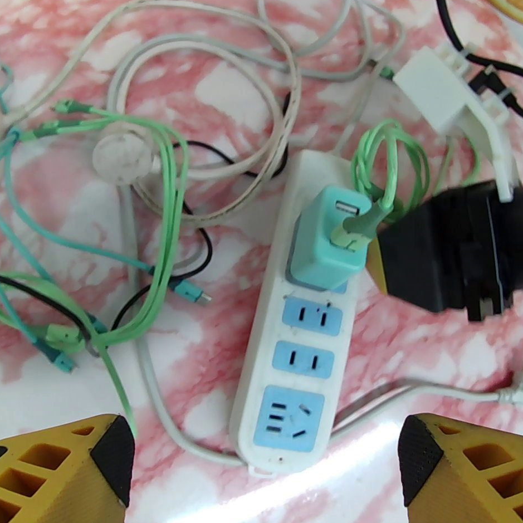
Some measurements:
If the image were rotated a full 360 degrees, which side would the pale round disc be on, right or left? left
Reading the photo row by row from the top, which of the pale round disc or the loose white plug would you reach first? the pale round disc
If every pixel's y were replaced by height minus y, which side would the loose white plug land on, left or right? right
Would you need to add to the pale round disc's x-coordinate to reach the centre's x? yes
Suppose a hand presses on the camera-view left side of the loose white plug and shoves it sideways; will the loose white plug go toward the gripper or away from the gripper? away from the gripper
